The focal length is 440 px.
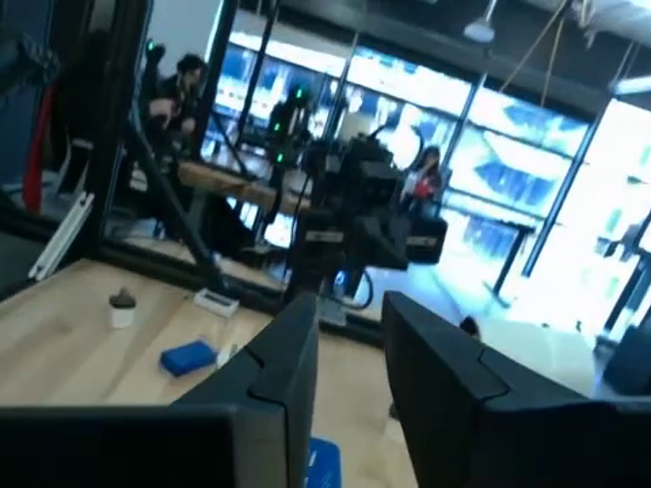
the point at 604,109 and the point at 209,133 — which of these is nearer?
the point at 209,133

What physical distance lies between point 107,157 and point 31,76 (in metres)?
0.326

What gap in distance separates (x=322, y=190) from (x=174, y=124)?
1.391 metres

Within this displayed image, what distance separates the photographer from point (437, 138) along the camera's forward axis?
4118 mm

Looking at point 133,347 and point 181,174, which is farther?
point 181,174

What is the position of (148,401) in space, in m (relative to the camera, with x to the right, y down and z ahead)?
(-0.184, 0.164, 0.456)

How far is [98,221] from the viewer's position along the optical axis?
68.9 cm

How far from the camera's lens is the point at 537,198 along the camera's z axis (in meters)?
4.174

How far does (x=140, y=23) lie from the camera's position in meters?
0.621

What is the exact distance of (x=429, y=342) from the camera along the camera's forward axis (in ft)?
0.254

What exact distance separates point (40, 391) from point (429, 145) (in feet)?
13.257

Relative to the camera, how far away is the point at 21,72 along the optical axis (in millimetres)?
777

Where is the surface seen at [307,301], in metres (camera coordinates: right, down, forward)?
(-0.004, 0.013, 0.099)

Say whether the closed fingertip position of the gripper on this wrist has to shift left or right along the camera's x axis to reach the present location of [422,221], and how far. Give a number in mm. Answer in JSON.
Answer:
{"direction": "right", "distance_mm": 111}

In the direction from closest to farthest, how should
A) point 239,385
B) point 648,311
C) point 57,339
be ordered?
point 239,385 < point 57,339 < point 648,311

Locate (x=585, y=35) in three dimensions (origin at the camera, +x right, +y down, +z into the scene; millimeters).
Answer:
(2270, -1820, 3849)

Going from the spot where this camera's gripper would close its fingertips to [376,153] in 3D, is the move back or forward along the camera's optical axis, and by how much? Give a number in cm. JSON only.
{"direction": "forward", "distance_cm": 45.3}

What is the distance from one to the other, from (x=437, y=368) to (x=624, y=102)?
480.3 centimetres

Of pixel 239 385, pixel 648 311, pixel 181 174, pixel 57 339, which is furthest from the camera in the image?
pixel 648 311

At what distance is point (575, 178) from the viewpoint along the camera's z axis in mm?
4070

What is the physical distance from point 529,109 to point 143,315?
13.844 feet

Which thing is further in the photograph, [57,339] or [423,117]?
[423,117]

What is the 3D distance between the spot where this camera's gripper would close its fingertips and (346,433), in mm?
450

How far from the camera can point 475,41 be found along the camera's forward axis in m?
3.901

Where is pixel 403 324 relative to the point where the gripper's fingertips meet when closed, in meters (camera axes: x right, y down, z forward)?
(0.007, -0.001, -0.022)

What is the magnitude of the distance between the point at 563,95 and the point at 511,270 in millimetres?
1661

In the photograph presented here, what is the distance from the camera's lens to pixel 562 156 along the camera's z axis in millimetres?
4078
